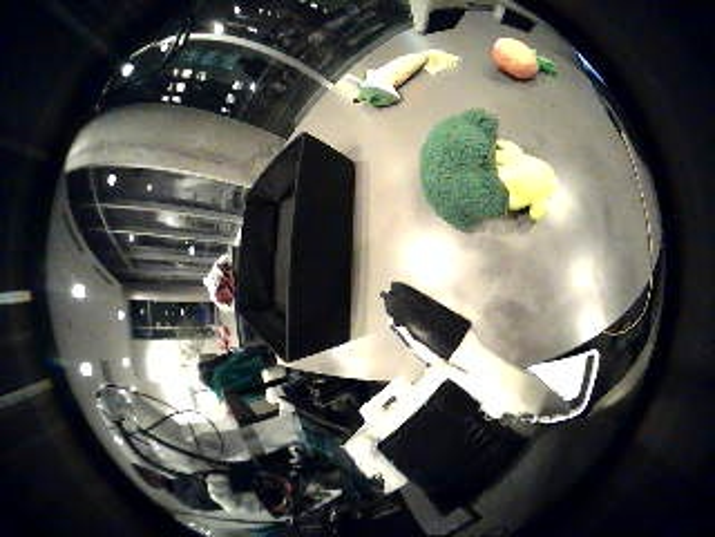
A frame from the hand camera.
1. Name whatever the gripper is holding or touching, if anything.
Nothing that can be seen
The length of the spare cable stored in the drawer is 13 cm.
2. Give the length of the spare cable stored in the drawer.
The spare cable is 13 cm long.
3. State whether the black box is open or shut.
The black box is open.
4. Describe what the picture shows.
A fisheye view shows a grey tabletop with plush toys, including a green broccoli, and a black box, with robotic equipment near the bottom edge.
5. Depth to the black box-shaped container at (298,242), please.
23.8 centimeters
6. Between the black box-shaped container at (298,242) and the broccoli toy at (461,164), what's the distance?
22.3 centimeters
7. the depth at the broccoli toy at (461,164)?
12.5 centimeters
